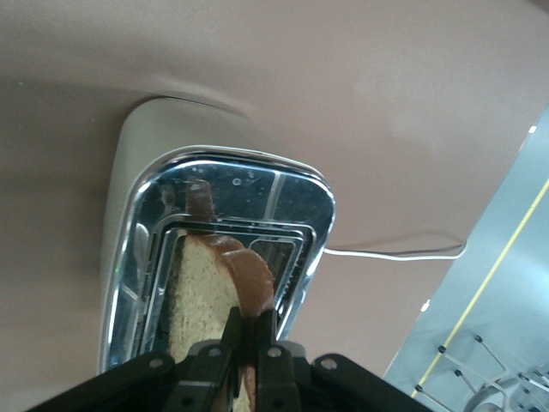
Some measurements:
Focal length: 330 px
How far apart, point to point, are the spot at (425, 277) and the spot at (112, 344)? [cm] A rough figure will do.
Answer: 64cm.
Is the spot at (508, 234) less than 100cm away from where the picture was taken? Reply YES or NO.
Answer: NO.
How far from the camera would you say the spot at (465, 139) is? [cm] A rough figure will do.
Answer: 55cm.
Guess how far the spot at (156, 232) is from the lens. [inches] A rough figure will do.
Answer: 8in.
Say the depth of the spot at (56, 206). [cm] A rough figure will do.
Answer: 34cm.
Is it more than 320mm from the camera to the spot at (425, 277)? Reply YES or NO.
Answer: YES.
